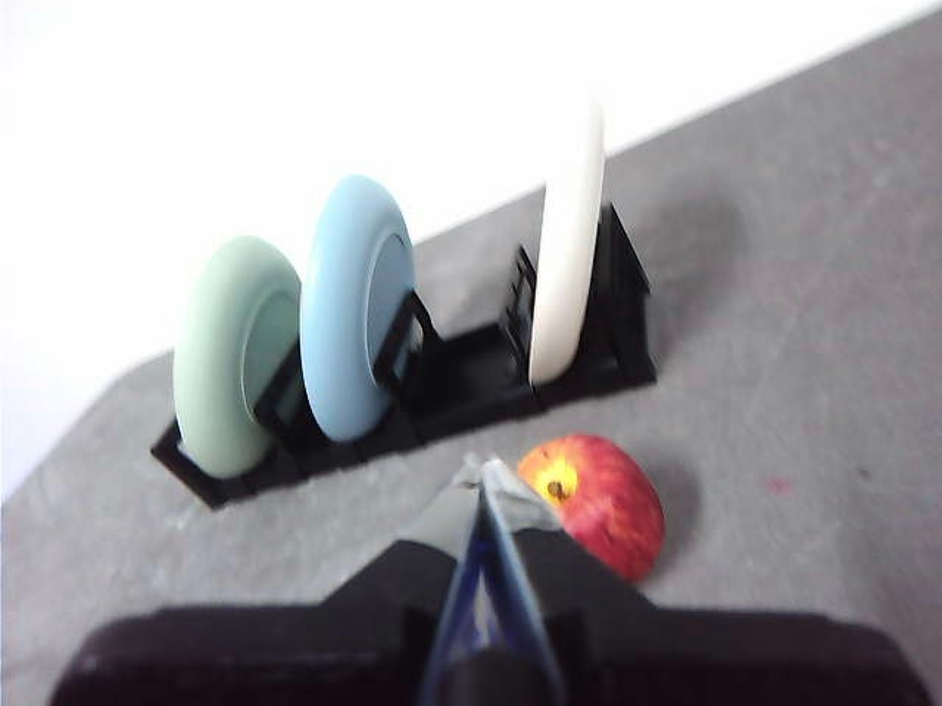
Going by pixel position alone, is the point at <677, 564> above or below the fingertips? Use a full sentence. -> The point at <677, 564> appears below the fingertips in the image.
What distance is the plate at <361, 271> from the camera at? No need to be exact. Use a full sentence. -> The plate at <361, 271> is at a depth of 17 inches.
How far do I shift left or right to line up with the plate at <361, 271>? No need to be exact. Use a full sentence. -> The side offset from the fingertips to the plate at <361, 271> works out to 3 inches left.
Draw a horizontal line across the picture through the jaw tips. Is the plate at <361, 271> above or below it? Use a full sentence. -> In the picture, the plate at <361, 271> is above the jaw tips.
